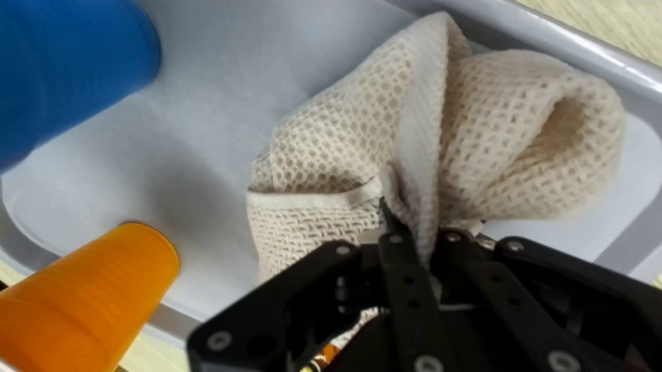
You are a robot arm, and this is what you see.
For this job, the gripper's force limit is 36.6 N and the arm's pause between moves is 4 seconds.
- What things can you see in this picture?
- Two cups, a cloth, a tray and a black gripper.
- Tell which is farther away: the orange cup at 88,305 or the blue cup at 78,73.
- The orange cup.
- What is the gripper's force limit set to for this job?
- The gripper's force limit is set to 36.6 N.
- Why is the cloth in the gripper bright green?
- It isn't green; it's cream or beige.
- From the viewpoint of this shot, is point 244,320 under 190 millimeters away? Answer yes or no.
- Yes.
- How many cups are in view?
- Two.
